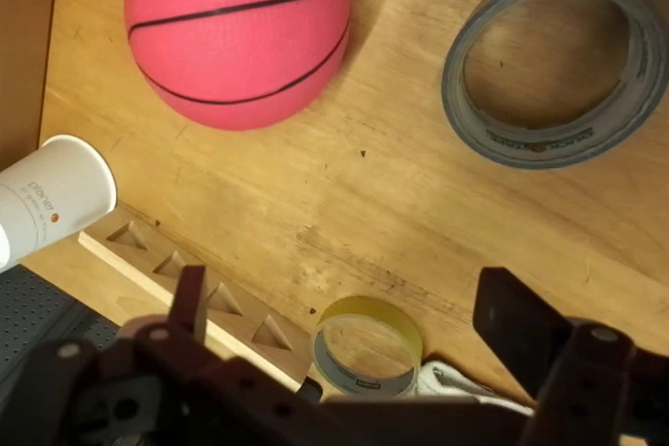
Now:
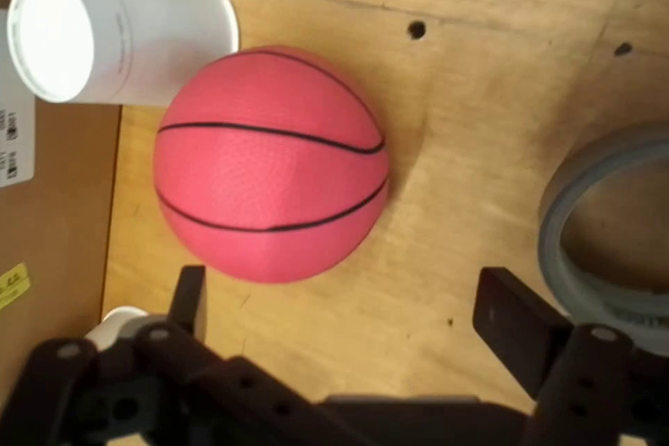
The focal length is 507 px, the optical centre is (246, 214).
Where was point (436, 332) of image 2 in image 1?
[350, 163]
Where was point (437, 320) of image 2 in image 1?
[352, 151]
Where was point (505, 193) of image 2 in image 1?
[426, 31]
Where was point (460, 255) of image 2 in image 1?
[380, 90]
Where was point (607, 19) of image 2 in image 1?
out of view
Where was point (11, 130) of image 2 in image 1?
out of view
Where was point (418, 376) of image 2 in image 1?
[331, 202]
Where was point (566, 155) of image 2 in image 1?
out of view
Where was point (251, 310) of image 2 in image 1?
[187, 140]
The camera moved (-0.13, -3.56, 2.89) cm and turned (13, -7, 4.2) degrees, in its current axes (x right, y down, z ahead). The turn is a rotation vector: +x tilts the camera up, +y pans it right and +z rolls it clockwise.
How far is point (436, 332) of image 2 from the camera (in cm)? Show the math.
Same point in image 1: (350, 163)
Lens distortion: small
Corrected for the turn = (350, 163) rotated by (-13, 7, -4.2) degrees = (417, 269)
Parallax in y = 269 - 332 = -63 px
Pixels from centre = 269 - 214 = 55 px
Depth = (focal length * move down - pixels from centre * move ahead) / parallax = (507 * (-3.56) - 55 * 2.89) / (-63) = (-1804.92 - 158.95) / (-63) = -1963.87 / (-63) = 31.2 cm
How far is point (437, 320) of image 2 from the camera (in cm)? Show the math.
Same point in image 1: (352, 151)
Lens distortion: small
Corrected for the turn = (352, 151) rotated by (-13, 7, -4.2) degrees = (417, 256)
Parallax in y = 256 - 320 = -64 px
Pixels from centre = 256 - 214 = 42 px
Depth = (focal length * move down - pixels from centre * move ahead) / parallax = (507 * (-3.56) - 42 * 2.89) / (-64) = (-1804.92 - 121.38) / (-64) = -1926.3 / (-64) = 30.1 cm
